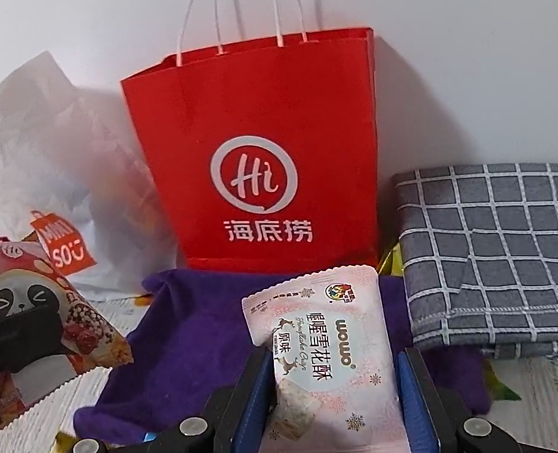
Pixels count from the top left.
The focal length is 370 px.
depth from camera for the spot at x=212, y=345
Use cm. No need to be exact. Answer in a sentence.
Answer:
The camera sees the spot at x=212, y=345 at a depth of 37 cm.
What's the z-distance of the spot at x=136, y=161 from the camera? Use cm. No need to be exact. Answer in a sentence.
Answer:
The distance between the lens and the spot at x=136, y=161 is 43 cm.
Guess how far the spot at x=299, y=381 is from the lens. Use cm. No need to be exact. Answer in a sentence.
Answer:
The depth of the spot at x=299, y=381 is 10 cm.
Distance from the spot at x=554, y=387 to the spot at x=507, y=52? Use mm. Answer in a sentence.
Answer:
The real-world distance between the spot at x=507, y=52 and the spot at x=554, y=387 is approximately 352 mm.
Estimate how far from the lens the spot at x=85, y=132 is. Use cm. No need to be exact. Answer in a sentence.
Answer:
Seen from the camera, the spot at x=85, y=132 lies at a depth of 36 cm.
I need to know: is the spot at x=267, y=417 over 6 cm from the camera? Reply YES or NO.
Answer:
YES.
